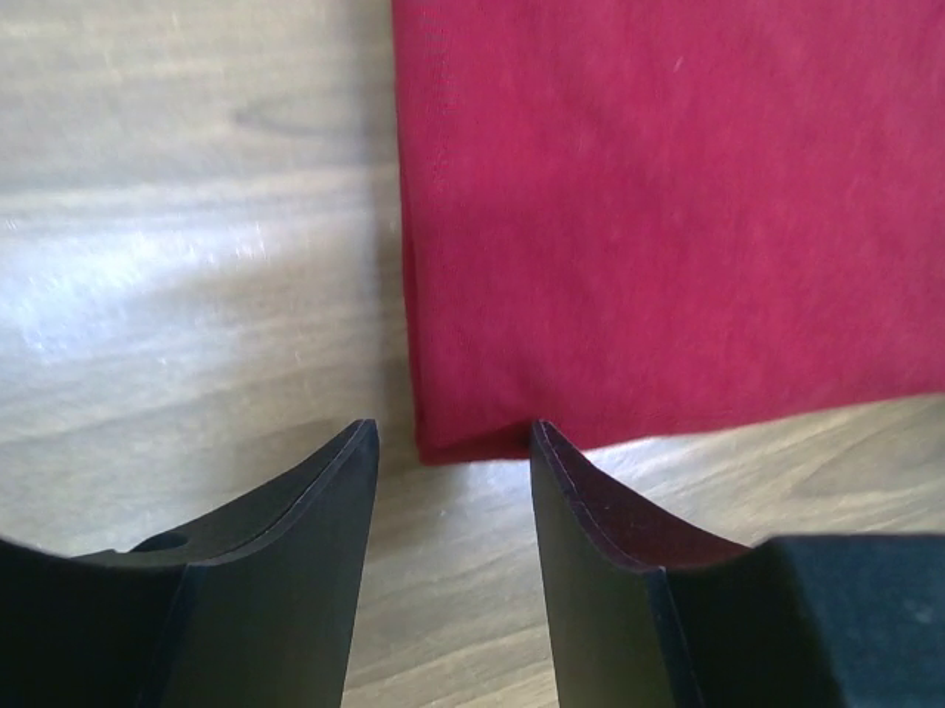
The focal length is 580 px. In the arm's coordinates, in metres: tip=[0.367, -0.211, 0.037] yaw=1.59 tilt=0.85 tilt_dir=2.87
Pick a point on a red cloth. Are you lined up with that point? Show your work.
Red cloth: at (674, 202)
Spot straight below the gripper: (440, 426)
Gap right in the image ≈ 0.068 m
Gap up in the image ≈ 0.063 m
Image right, in the arm's axes = (cos(yaw), sin(yaw)) = (cos(1.59), sin(1.59)) = (-0.019, 1.000)
Image up, in the arm's axes = (-sin(yaw), cos(yaw)) = (-1.000, -0.019)
Move = gap right * image right + gap up * image up = 0.068 * (-0.019, 1.000) + 0.063 * (-1.000, -0.019) = (-0.064, 0.067) m
New position = tip + move = (0.367, -0.211) + (-0.064, 0.067) = (0.303, -0.144) m
Length of the move = sqrt((-0.064)^2 + 0.067^2) = 0.093 m
Lined up (within 0.02 m)? 0.093 >= 0.02, so no
